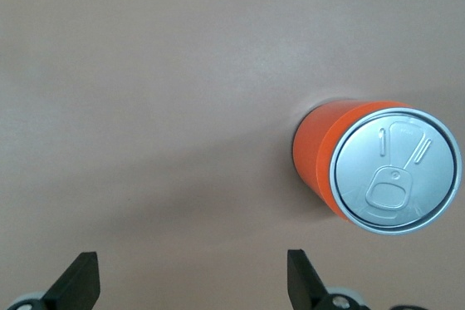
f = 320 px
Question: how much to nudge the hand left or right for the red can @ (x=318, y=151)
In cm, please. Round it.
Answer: right: 16

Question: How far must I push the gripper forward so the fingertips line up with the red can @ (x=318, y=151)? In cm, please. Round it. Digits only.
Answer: 29

